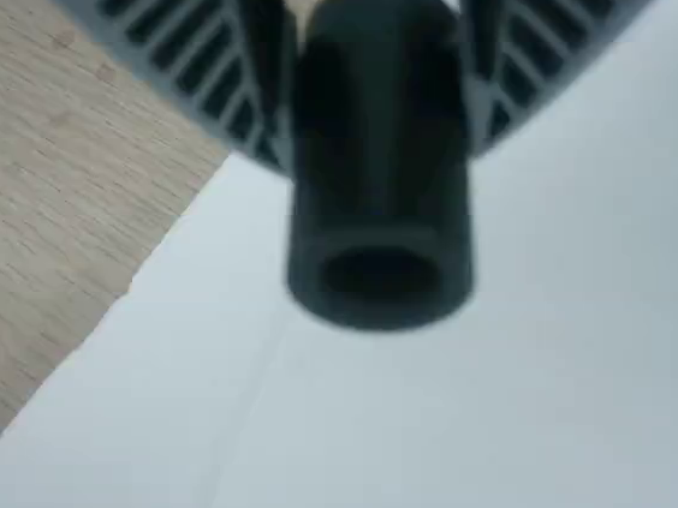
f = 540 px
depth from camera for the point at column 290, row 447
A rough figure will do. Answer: 10 in
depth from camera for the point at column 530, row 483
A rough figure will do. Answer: 11 in
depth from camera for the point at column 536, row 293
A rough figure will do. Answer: 9 in
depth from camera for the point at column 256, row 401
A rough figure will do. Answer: 10 in
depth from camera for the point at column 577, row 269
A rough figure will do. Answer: 9 in
